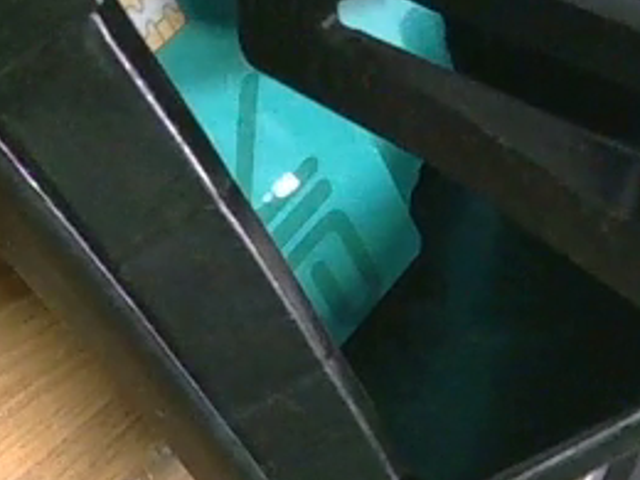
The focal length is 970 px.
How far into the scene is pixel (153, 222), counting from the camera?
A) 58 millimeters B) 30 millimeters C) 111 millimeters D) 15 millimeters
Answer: C
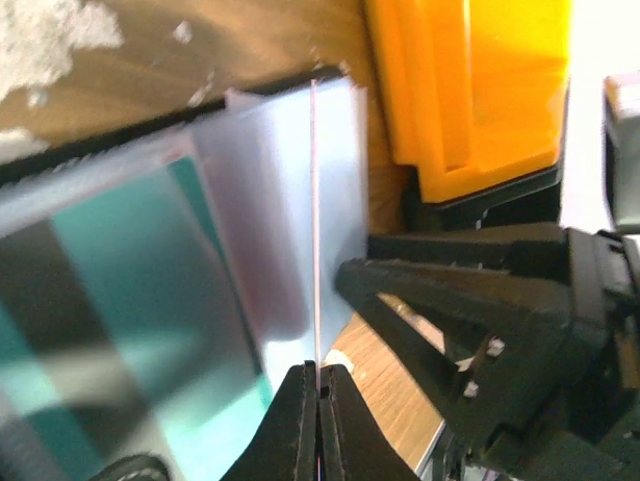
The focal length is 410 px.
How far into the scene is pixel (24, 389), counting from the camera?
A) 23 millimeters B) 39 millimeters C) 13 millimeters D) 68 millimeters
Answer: D
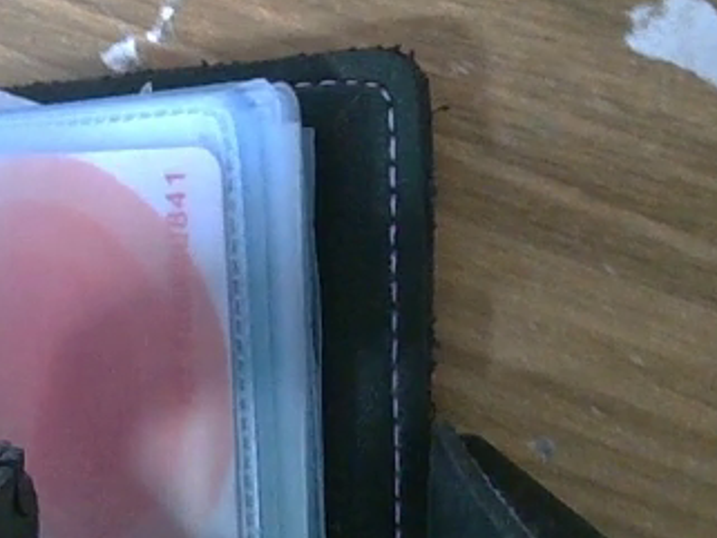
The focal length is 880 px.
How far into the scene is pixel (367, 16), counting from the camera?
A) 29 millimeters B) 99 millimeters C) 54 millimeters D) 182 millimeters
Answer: B
